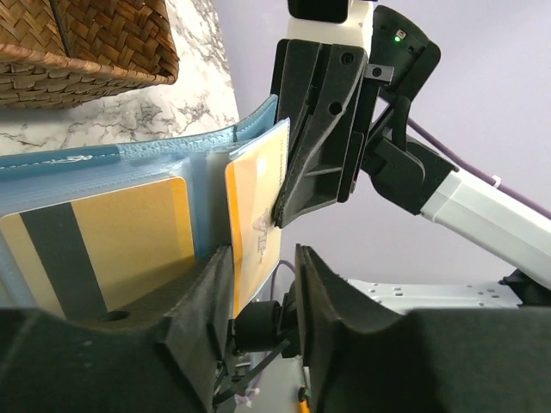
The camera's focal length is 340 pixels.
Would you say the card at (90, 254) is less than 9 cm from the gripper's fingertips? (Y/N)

Y.

